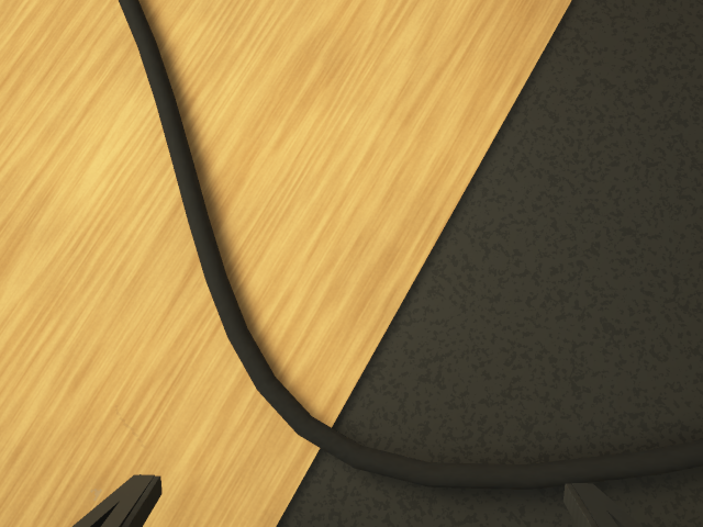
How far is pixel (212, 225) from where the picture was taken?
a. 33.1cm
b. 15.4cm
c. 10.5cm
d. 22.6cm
b
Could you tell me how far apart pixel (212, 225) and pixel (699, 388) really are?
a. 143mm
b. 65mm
a
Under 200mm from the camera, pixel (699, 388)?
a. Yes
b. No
a
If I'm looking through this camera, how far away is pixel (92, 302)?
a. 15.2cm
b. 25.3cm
a
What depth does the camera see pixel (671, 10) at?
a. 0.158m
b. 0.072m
a
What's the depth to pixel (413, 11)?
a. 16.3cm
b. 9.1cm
a
